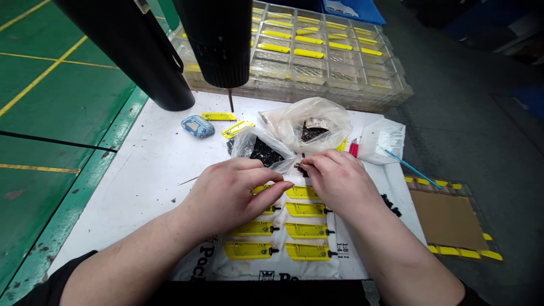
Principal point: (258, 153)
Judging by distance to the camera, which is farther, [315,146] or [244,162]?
[315,146]

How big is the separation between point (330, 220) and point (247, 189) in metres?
0.216

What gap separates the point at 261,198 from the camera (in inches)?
6.24

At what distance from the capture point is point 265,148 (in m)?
0.285

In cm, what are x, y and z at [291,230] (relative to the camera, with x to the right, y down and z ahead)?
(5.8, 17.7, 23.3)

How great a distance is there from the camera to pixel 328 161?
0.213 m

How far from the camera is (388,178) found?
30.4cm

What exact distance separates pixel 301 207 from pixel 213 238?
0.537 ft

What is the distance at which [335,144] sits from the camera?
0.282m

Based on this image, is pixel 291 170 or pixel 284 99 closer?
pixel 291 170

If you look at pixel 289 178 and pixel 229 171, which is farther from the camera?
pixel 289 178

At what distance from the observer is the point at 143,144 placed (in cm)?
26.5

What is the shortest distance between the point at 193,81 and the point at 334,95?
345 millimetres

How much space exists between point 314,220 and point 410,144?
1968 millimetres

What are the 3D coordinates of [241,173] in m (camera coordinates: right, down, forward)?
(-0.019, 0.027, 0.144)

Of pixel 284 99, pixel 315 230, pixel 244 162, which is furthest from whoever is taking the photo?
pixel 284 99

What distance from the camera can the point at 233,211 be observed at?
135 mm

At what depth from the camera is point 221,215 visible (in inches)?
5.26

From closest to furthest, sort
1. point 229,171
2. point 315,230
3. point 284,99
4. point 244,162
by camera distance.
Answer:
point 229,171 → point 244,162 → point 315,230 → point 284,99

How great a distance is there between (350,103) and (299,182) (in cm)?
31.1

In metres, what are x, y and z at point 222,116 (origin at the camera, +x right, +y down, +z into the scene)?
(-0.083, -0.116, 0.307)

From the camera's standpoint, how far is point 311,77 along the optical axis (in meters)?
0.308

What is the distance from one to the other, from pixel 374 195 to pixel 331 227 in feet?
0.400
